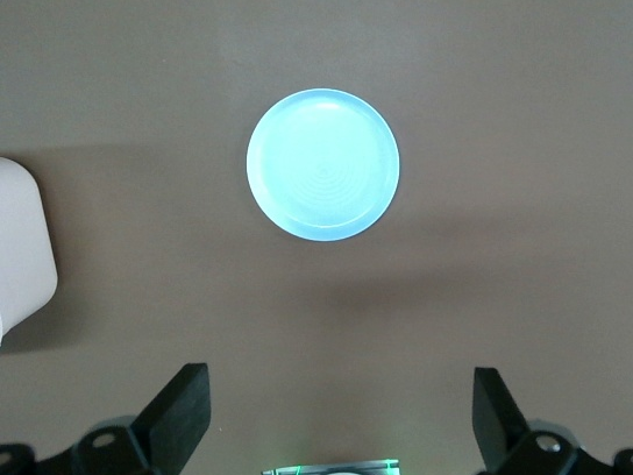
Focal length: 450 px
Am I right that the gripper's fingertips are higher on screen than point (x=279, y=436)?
yes

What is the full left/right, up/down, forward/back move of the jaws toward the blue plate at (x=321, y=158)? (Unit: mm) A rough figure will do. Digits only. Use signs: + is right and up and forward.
[-52, 81, 406]

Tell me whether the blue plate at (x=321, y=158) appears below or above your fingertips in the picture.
above

